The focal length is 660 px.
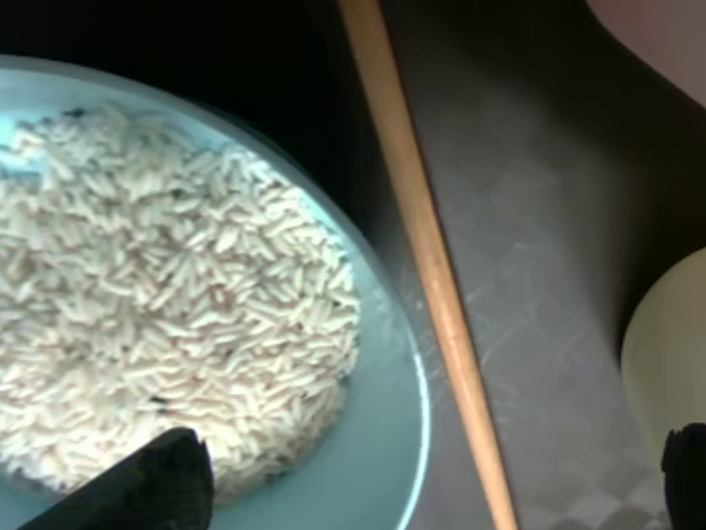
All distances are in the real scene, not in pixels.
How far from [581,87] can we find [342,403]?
3.36 inches

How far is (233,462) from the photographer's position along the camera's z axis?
0.507 feet

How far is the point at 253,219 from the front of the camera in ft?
0.47

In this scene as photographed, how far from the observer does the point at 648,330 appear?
145mm

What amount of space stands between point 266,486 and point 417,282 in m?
0.06

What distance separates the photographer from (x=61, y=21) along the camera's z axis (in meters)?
0.13

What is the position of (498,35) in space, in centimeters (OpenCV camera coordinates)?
(3.0, -4.6, 12.8)

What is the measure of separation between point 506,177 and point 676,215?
0.04 meters

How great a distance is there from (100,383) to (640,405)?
0.12 m

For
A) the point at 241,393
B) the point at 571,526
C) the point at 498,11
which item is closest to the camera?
the point at 498,11

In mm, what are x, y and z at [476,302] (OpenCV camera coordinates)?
(29, 9, 153)

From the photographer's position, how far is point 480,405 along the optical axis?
165mm

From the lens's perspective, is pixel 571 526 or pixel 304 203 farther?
pixel 571 526

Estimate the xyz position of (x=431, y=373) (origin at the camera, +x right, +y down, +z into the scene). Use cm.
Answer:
(2.0, 2.6, 16.2)

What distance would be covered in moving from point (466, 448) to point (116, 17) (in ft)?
0.42

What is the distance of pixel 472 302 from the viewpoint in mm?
153

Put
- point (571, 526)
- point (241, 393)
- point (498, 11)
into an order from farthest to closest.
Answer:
point (571, 526) → point (241, 393) → point (498, 11)

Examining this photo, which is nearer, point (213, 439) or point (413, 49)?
point (413, 49)

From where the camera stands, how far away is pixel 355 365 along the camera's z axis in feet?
0.48

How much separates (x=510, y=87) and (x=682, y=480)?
8.1 cm

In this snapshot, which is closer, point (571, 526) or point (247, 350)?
point (247, 350)

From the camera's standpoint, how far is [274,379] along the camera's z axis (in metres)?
0.15

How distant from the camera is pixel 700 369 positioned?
0.12 m
